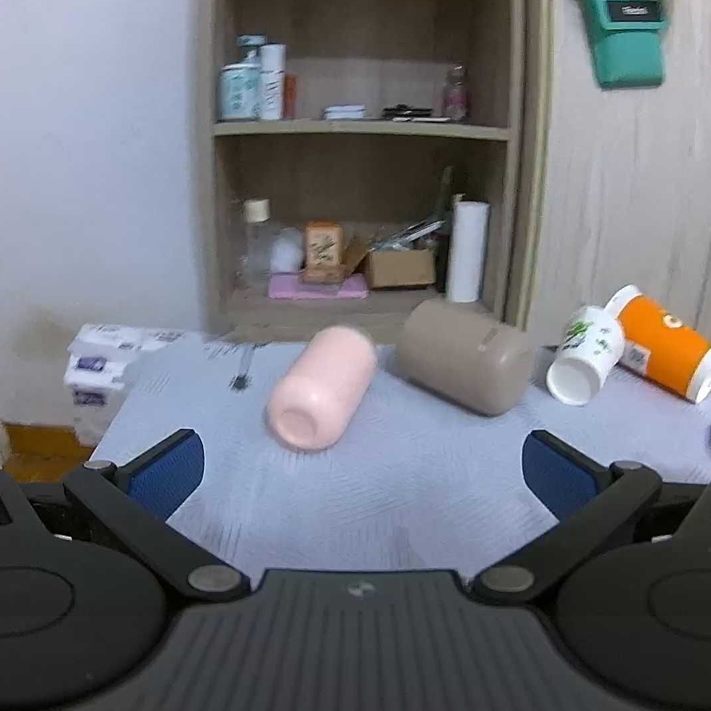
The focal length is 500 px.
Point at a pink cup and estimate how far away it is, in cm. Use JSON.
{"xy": [322, 395], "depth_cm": 34.2}
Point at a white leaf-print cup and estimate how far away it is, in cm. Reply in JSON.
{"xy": [583, 355], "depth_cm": 40.4}
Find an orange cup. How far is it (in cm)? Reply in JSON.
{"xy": [666, 343], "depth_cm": 43.1}
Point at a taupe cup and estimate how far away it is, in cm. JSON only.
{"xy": [462, 365], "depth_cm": 39.2}
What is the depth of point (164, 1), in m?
0.885
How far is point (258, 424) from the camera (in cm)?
38.7
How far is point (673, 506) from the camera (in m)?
0.078
